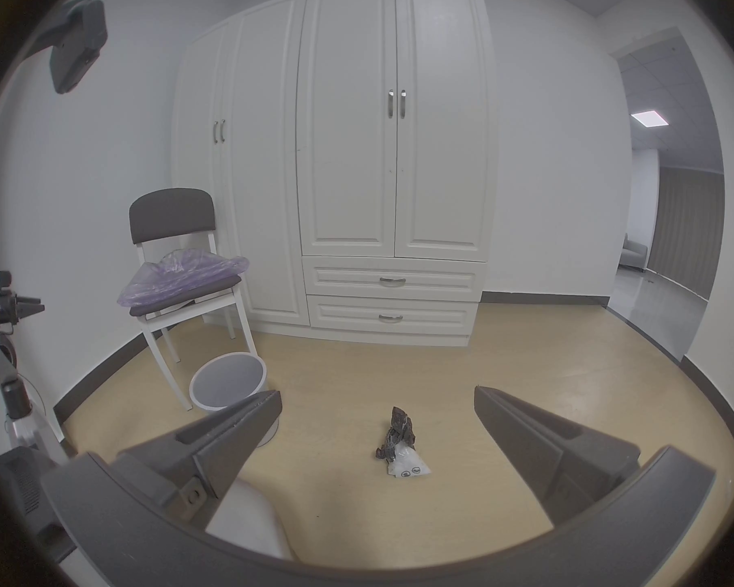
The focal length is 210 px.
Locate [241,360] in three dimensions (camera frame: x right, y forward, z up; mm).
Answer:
(-402, 598, -216)

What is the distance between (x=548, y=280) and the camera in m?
1.304

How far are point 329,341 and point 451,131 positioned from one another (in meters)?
1.082

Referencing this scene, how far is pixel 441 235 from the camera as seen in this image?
78.9cm

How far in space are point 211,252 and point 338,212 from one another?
59.0 centimetres

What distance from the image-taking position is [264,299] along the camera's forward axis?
101.6 centimetres

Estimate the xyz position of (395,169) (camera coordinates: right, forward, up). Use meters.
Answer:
(0.104, 0.710, 0.464)

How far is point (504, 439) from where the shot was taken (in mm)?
63

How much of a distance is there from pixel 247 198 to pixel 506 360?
1.428 meters

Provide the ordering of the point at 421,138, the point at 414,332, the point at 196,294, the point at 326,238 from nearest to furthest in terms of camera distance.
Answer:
the point at 196,294
the point at 421,138
the point at 326,238
the point at 414,332

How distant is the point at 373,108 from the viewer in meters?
0.622

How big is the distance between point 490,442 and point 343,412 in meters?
0.500

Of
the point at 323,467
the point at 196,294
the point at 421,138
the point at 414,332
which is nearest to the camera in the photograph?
the point at 323,467

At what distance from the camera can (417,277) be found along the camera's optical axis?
867mm

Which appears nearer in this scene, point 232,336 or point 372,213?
point 372,213

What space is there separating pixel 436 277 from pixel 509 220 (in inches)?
33.74

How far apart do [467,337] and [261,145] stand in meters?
1.281

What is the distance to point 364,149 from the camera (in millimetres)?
693

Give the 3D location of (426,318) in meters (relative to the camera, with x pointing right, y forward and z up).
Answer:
(0.271, 0.943, -0.117)

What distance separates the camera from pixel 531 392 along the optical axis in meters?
0.681

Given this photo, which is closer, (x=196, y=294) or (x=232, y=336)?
(x=196, y=294)

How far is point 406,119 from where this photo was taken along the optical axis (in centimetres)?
62.6
